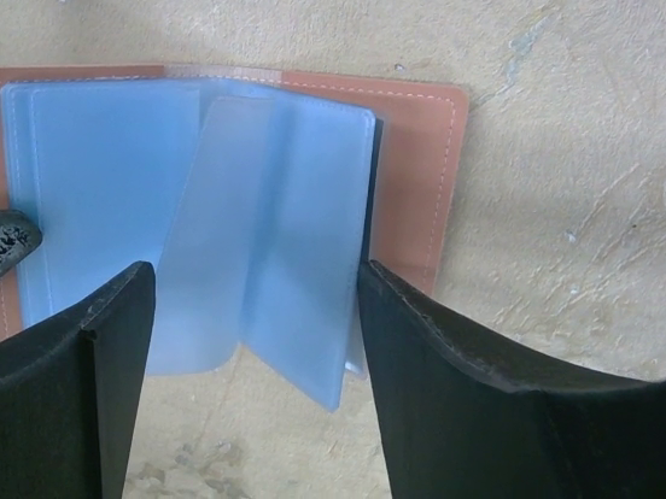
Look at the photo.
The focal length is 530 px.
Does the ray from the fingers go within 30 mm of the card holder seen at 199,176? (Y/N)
Y

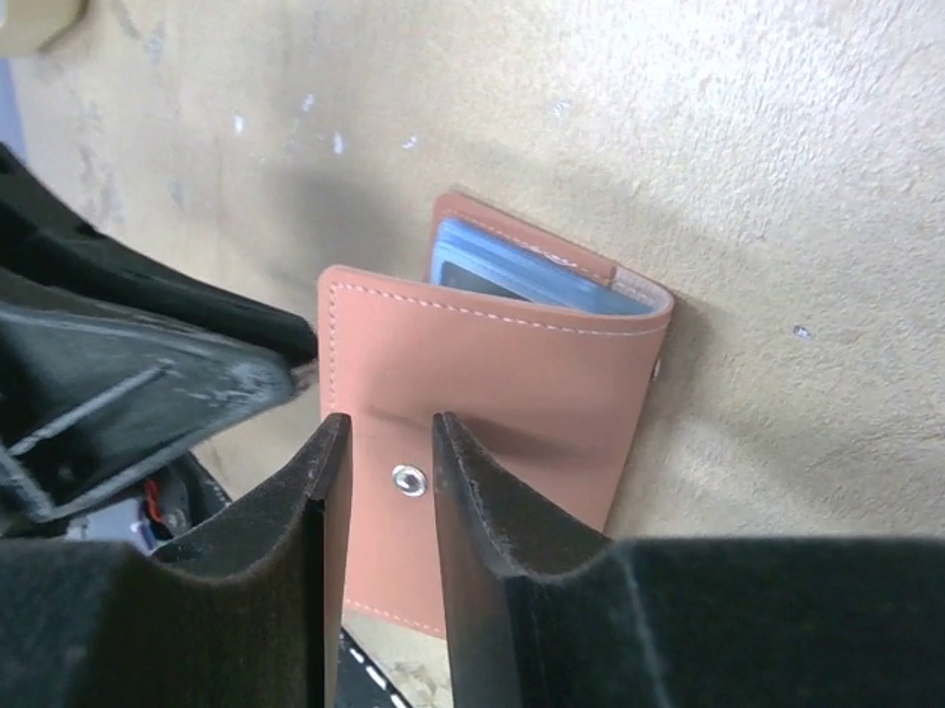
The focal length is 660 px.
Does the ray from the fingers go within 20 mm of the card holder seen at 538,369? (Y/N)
N

